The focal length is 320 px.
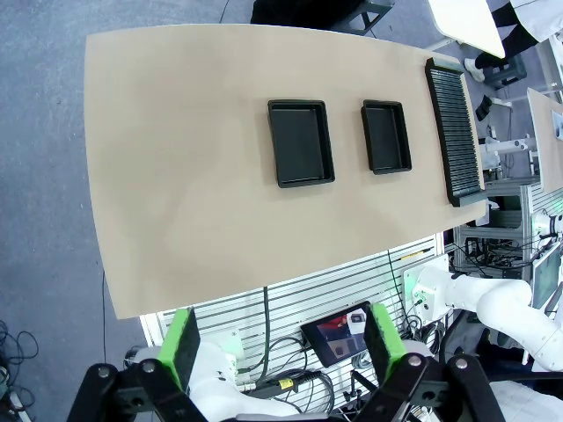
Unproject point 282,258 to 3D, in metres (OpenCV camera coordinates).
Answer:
(0.000, 0.094, 0.690)

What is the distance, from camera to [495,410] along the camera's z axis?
0.225ft

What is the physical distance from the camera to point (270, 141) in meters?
0.671

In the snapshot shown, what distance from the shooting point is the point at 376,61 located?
2.587ft

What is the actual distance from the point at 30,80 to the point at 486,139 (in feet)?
11.206

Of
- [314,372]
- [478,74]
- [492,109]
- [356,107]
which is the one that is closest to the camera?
[356,107]

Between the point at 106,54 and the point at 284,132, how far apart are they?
427 millimetres

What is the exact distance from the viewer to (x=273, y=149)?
26.54 inches

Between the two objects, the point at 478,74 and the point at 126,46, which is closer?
the point at 126,46

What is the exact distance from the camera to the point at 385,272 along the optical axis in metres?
0.982

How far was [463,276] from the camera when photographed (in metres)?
0.914

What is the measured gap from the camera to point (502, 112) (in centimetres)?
271.2

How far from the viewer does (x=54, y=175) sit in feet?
3.833

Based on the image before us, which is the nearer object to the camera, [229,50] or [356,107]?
[229,50]

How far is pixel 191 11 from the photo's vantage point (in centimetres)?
138.5

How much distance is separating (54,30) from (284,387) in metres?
1.850

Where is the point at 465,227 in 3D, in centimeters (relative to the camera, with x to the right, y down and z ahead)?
(131.2, 8.8, 201.0)

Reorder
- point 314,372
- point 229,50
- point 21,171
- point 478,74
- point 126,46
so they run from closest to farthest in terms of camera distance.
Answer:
point 126,46
point 229,50
point 314,372
point 21,171
point 478,74

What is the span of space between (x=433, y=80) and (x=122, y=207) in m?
0.931

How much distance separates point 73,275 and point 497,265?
9.158 ft

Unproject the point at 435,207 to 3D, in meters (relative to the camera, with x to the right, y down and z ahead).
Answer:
(0.467, -0.024, 0.890)

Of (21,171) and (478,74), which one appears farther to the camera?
(478,74)

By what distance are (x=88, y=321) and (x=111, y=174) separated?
1.091 meters
